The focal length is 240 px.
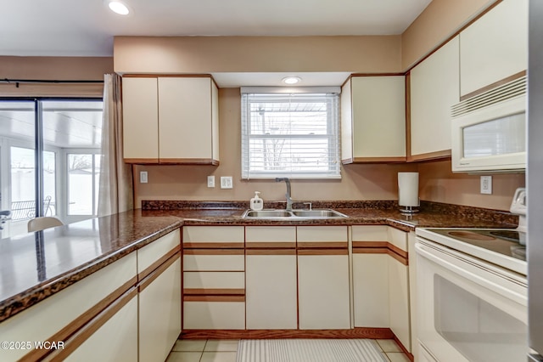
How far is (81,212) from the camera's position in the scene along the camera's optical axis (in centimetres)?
292

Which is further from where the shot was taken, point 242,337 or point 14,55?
point 14,55

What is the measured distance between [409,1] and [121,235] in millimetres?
2324

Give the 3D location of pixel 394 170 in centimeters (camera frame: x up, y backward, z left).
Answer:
(10, -237, -120)

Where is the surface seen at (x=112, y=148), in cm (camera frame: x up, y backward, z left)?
(28, -211, 138)

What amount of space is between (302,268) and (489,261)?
1077mm

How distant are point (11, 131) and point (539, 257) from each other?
3767 millimetres

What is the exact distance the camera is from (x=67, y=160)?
2.83m

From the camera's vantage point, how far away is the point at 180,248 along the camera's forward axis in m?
1.75

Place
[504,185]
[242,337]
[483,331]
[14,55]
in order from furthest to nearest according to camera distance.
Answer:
[14,55], [242,337], [504,185], [483,331]

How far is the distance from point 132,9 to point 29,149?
5.98 feet

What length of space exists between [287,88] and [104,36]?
63.3 inches

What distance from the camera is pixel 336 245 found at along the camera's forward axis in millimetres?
1771

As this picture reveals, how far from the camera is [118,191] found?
2148 millimetres

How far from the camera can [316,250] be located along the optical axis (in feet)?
5.82

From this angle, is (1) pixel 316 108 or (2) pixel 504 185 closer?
(2) pixel 504 185

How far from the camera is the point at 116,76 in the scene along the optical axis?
2.10 m

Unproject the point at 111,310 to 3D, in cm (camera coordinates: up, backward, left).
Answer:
(-50, -95, 62)

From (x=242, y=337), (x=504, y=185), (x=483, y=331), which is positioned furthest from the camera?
(x=242, y=337)

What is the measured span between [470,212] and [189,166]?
2.33 metres

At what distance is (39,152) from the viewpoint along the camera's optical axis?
7.86 ft

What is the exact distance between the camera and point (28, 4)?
1.68 meters

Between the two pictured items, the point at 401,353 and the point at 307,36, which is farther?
the point at 307,36
